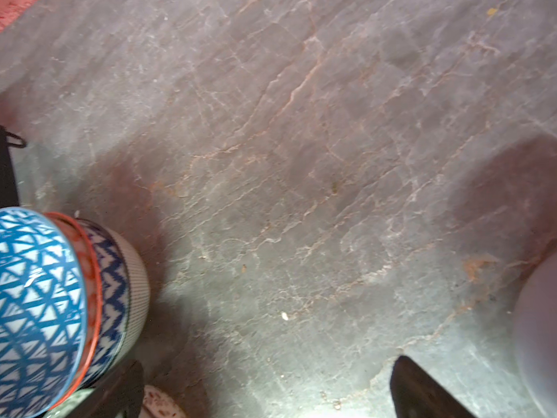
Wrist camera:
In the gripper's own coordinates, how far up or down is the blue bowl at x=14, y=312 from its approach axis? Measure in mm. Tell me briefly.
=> It's 59 mm down.
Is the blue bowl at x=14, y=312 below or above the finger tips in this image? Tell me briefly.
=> In the image, the blue bowl at x=14, y=312 is above the finger tips.
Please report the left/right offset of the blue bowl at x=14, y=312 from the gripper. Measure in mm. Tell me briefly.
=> Around 183 mm left.
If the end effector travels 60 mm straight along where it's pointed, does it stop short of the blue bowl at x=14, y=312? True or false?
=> True
